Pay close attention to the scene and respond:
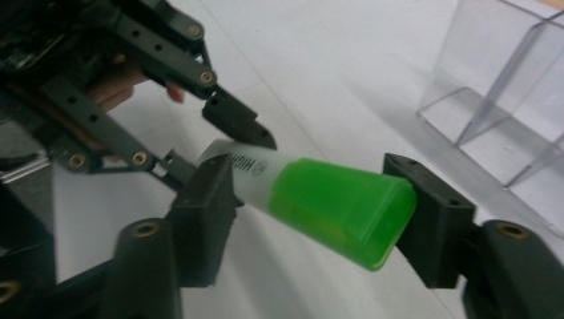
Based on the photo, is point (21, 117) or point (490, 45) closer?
point (21, 117)

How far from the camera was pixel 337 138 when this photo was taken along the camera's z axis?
230 millimetres

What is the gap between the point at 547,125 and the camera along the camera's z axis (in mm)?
200

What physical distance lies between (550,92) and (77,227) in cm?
31.9

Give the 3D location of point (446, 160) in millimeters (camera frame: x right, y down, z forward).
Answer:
(119, 1, 208)

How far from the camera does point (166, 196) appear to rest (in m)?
0.215

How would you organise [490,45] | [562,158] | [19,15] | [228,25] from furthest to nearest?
[228,25] > [562,158] > [490,45] > [19,15]

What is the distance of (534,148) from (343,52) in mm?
177

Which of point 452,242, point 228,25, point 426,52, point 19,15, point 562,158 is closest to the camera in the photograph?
point 452,242

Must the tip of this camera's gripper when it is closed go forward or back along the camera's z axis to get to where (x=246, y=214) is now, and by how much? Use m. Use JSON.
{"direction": "forward", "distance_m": 0.088}

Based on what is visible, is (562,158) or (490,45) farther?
(562,158)

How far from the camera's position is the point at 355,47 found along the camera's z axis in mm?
295

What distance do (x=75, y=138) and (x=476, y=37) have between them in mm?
210

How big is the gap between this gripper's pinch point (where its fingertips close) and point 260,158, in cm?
2.1

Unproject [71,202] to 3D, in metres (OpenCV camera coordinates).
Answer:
(-0.161, 0.033, 0.219)

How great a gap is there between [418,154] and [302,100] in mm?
107

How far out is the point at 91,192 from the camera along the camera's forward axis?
223mm

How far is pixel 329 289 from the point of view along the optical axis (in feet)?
0.550

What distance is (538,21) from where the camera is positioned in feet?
0.446

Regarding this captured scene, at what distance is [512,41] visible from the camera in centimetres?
14.8

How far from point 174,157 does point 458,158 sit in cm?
19.3

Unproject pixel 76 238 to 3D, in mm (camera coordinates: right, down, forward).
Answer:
(-144, 56, 202)

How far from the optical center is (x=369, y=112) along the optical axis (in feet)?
0.796

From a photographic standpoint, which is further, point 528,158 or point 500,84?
point 528,158

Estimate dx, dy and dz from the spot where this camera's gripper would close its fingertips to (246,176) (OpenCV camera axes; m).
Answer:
(-0.023, 0.000, 0.007)

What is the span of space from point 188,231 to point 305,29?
0.304 meters

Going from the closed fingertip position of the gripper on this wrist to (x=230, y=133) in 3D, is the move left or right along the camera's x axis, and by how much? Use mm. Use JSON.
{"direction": "left", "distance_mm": 33}
